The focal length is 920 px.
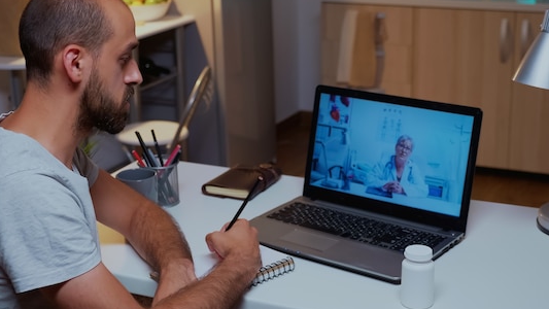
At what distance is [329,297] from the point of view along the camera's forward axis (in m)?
1.58

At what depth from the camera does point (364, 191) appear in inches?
75.8

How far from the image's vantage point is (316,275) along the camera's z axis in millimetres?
1661

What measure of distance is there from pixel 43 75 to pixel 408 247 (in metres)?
0.66

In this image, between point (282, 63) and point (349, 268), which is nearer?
point (349, 268)

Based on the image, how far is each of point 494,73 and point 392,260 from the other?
270 centimetres

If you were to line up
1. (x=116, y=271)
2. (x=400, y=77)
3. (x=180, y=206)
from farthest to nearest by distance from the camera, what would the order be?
(x=400, y=77) → (x=180, y=206) → (x=116, y=271)

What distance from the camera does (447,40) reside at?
4.27m

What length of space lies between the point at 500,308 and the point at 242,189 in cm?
73

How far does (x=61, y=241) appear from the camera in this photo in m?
1.36

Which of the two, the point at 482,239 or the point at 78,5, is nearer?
the point at 78,5

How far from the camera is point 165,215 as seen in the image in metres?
1.86

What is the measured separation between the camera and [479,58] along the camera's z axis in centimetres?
422

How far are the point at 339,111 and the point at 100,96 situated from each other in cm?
63

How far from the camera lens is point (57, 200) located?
1379mm

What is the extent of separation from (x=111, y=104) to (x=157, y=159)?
0.61 meters

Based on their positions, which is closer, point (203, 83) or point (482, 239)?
point (482, 239)

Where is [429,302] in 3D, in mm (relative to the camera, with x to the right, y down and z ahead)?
(256, 245, 1523)

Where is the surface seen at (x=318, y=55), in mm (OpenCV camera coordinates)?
(255, -573, 5286)

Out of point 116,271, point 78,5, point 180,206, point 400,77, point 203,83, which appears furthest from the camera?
point 400,77

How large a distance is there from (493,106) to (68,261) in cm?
322

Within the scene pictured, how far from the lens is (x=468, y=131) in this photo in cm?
179

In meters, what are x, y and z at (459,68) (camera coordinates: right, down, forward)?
(0.86, -0.40, 4.29)
